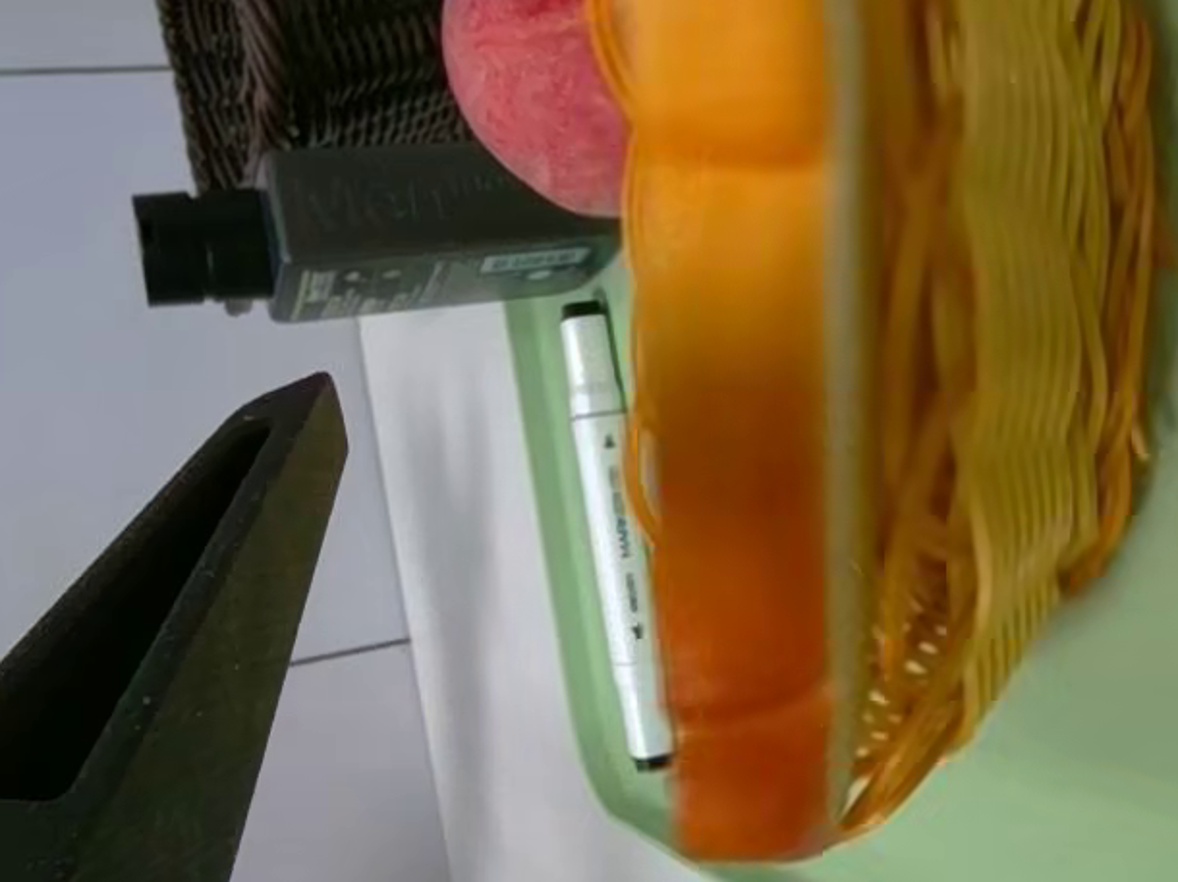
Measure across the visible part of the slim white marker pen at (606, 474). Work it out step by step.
True span ~ 15.1 cm
Edge pixels: (580, 301), (650, 769)
Span in pixels = sqrt((650 - 580)**2 + (769 - 301)**2) = 473 px
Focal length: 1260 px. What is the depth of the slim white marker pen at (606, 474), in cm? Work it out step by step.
Depth = focal length * true span / span in pixels = 1260 * 15.1 / 473 = 40.2 cm
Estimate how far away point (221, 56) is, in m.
0.624
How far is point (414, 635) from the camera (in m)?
0.860
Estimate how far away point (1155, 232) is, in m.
0.187
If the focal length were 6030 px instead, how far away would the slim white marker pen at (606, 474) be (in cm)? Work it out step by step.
Depth = focal length * true span / span in pixels = 6030 * 15.1 / 473 = 192.5 cm
